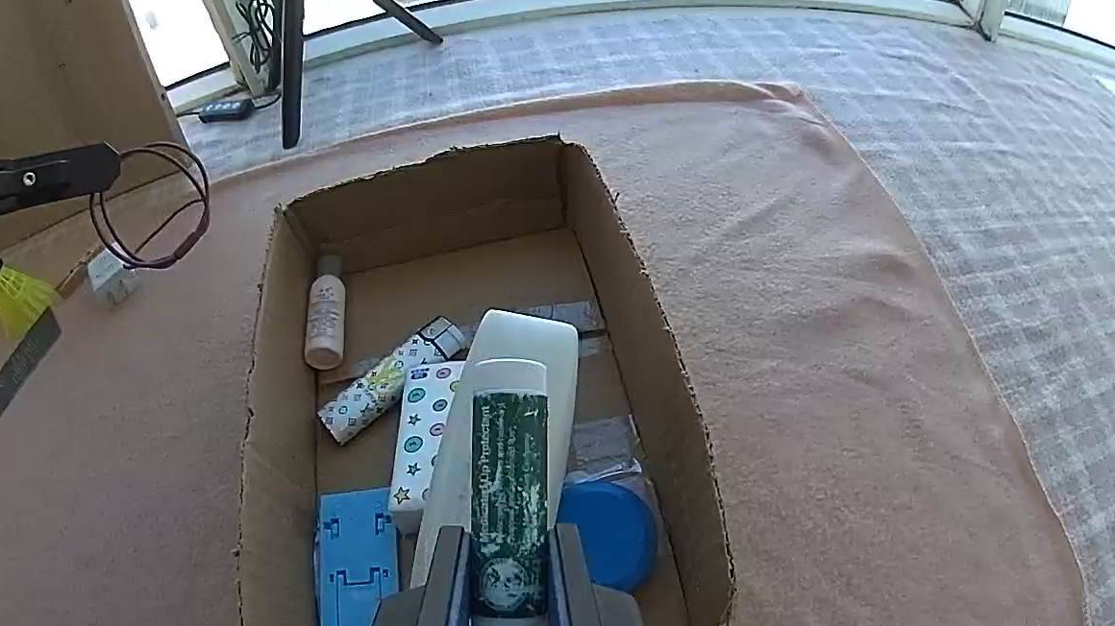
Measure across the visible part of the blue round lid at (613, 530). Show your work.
True size ≈ 4.4 cm
Opposite edges: (586, 482), (641, 581)
Apparent size = sqrt((641 - 586)^2 + (581 - 482)^2) = 113 px
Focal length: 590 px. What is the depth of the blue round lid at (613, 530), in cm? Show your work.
Depth = focal length * true size / apparent size = 590 * 4.4 / 113 = 23.0 cm
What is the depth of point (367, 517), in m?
0.24
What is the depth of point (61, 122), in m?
0.38
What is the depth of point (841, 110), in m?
0.38
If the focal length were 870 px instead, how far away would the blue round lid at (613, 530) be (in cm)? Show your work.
Depth = focal length * true size / apparent size = 870 * 4.4 / 113 = 33.9 cm
